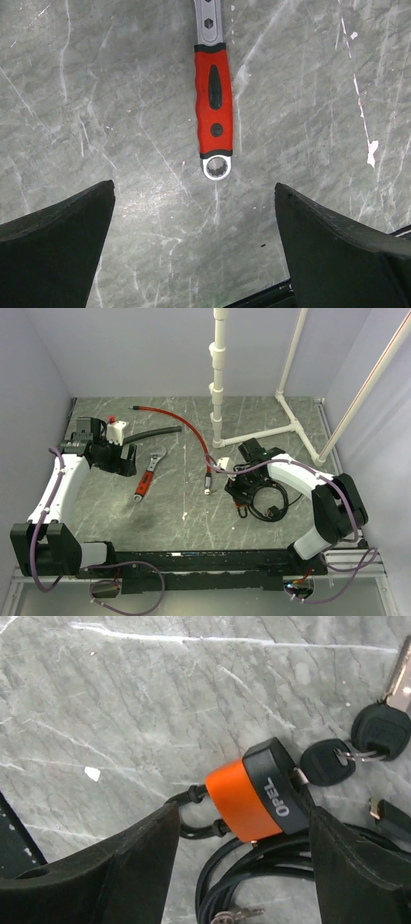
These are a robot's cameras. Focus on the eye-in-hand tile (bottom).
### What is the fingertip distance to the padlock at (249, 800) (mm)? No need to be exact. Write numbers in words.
Sixteen millimetres.

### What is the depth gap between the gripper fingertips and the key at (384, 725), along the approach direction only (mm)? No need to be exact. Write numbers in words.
Thirty millimetres.

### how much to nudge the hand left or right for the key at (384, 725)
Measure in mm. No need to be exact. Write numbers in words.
Right: sixty-two millimetres.

